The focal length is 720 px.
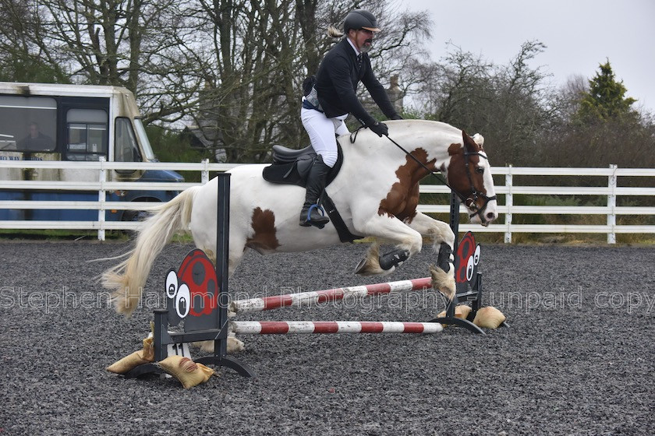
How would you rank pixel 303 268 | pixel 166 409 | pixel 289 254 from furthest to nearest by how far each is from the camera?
1. pixel 289 254
2. pixel 303 268
3. pixel 166 409

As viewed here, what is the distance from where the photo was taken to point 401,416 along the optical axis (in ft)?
10.9

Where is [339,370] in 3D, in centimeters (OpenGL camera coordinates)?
(7, -91, -434)

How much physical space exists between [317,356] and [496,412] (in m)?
1.61

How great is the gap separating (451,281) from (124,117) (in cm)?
945

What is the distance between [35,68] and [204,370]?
39.3ft

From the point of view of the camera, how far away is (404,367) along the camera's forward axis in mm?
4363

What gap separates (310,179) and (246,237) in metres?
0.66

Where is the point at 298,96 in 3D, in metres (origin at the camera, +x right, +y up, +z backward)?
(-0.61, 2.55, -15.12)

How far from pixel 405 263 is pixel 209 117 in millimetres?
6665

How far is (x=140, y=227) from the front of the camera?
5016 mm

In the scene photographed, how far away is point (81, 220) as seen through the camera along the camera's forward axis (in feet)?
42.0

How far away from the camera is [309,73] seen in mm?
14922

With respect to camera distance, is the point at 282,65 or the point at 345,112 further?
the point at 282,65

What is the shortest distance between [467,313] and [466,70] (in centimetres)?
1212

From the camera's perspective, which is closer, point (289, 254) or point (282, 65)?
point (289, 254)

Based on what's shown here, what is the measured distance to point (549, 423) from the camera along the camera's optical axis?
322 cm

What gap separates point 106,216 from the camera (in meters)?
12.8

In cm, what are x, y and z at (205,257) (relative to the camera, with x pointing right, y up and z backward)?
(-70, -23, -415)

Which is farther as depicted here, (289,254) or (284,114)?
(284,114)

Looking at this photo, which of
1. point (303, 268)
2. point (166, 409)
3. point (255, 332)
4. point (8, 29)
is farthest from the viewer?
point (8, 29)

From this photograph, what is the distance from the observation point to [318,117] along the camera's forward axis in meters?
5.01

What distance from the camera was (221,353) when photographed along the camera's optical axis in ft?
14.1
